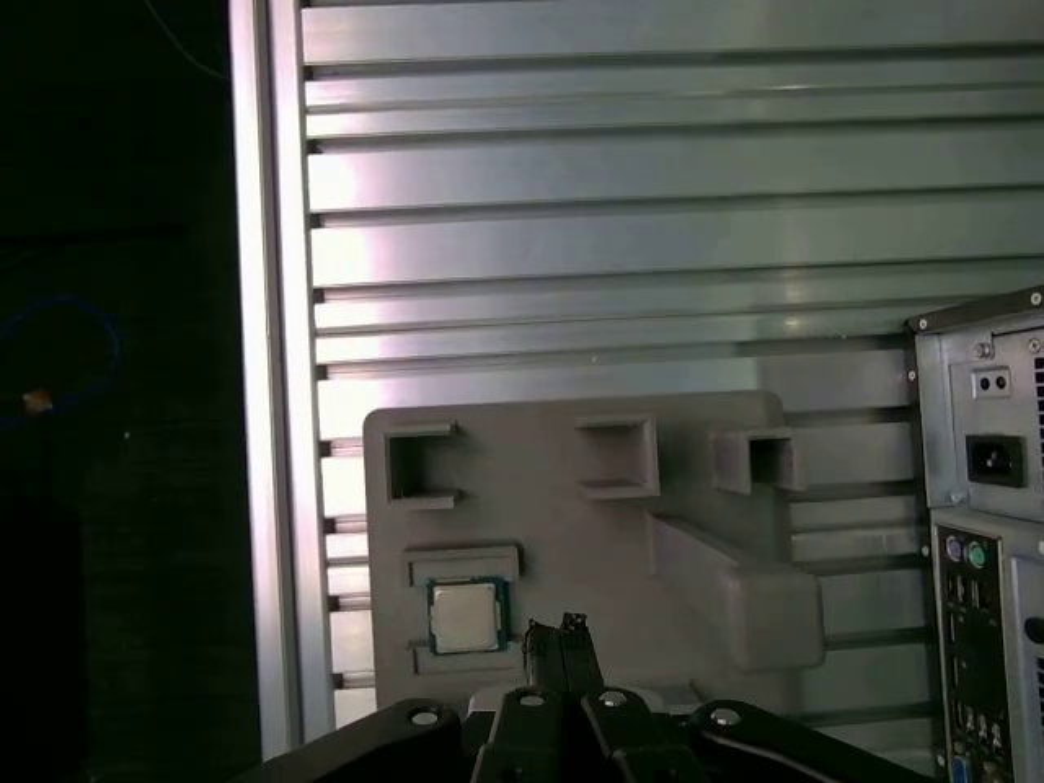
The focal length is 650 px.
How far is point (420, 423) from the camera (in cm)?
33.2
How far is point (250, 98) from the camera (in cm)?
33.9
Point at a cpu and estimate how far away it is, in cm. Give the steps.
Position in the image: (465, 617)
Edges: (427, 617), (509, 614)
Apparent size = √((509 - 427)² + (617 - 614)²) = 82 px
Real size ≈ 4.0 cm
Distance = focal length · real size / apparent size = 650 · 4.0 / 82 = 31.7 cm
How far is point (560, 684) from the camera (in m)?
0.128
